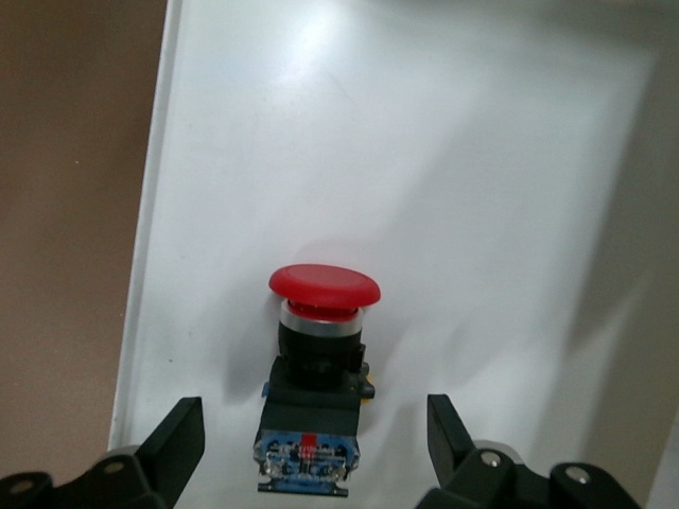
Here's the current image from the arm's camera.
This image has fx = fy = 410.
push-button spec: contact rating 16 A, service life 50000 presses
Which has more distance from the camera: the spot at pixel (424, 158) or the button at pixel (318, 350)? -> the spot at pixel (424, 158)
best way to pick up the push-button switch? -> Grip it by the sides of its black body and avoid pressing the cap.
camera to point (81, 151) distance pls -> around 0.29m
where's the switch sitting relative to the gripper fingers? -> It's lying on the white surface, between the two black fingers.
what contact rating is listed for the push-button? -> 16 A
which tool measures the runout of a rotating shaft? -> A dial indicator
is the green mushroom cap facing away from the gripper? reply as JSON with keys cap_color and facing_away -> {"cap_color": "red", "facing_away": true}
